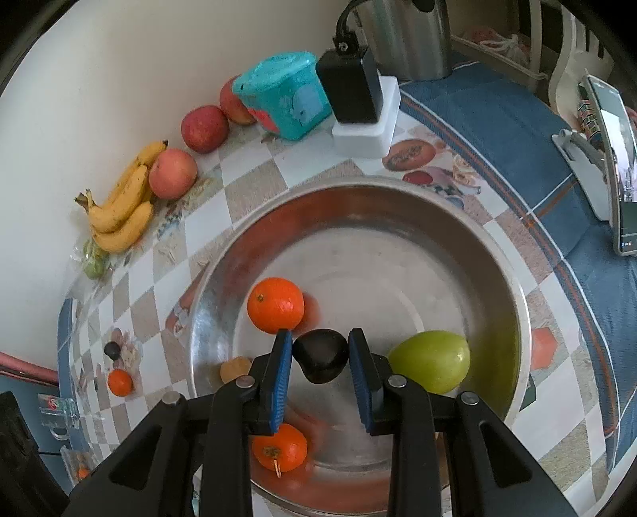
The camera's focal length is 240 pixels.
Confirm or deny: the dark plum located at (321, 360) is wider than 0.06 meters. Answer yes or no.
no

Need depth of the green fruit located at (430, 366) from the camera. (in m)
0.110 meters

From the camera, how far is the dark plum located at (321, 360) in m?
0.114 meters

Can you tell how far the steel bowl located at (514, 278) is from the camera in m?
0.105 meters

